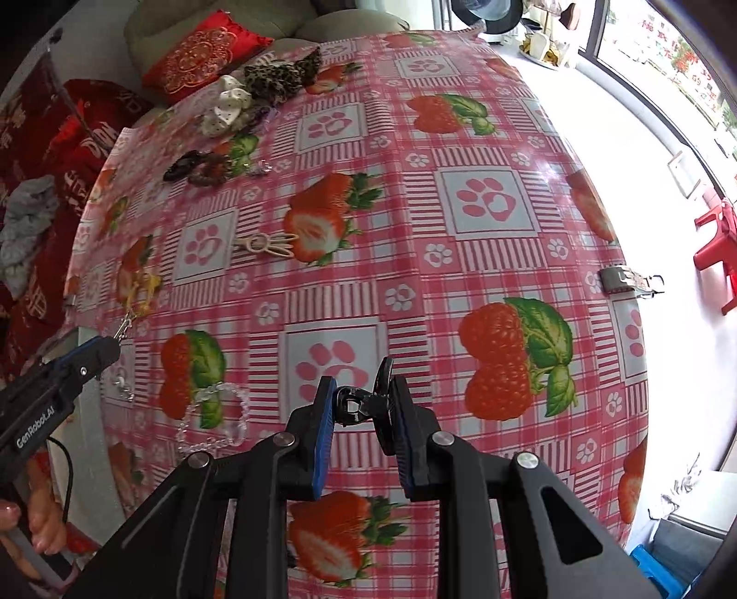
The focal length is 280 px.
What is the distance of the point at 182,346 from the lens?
21.3cm

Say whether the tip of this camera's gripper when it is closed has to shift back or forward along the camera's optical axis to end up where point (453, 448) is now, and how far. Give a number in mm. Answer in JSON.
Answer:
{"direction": "back", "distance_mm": 62}

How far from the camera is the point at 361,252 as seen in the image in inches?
7.92

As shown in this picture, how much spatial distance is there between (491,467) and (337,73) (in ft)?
1.435

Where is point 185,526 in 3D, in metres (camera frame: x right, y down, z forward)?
(-0.038, 0.046, 0.040)

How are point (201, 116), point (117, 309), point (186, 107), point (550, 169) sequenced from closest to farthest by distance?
point (550, 169)
point (117, 309)
point (201, 116)
point (186, 107)

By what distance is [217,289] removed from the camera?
219 mm

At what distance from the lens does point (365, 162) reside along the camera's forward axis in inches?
8.79

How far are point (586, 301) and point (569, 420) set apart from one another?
8.7 cm

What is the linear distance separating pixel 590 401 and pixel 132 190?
2.027 ft

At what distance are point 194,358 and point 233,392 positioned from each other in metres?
0.052

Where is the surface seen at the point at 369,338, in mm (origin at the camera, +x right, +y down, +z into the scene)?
(6, 16, 184)

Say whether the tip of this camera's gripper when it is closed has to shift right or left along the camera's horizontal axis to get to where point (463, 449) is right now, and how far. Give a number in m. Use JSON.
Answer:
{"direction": "right", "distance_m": 0.026}

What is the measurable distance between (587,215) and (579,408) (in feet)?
0.526

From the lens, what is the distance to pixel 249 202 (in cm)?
23.8

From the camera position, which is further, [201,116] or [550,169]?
[201,116]

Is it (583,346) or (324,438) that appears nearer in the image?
(324,438)

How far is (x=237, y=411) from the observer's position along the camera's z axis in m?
0.188

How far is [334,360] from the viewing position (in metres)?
0.184

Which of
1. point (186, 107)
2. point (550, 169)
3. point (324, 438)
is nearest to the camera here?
point (324, 438)

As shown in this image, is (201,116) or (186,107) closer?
(201,116)

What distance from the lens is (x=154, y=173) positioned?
12.14 inches

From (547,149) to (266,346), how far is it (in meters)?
0.312

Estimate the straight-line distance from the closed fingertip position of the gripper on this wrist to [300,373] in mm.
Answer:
71

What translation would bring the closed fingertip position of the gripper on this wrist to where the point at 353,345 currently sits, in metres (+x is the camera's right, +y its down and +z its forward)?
(-0.006, -0.016, 0.055)

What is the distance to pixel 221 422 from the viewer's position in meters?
0.188

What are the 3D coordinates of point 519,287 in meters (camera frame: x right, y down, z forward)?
(0.109, -0.019, 0.173)
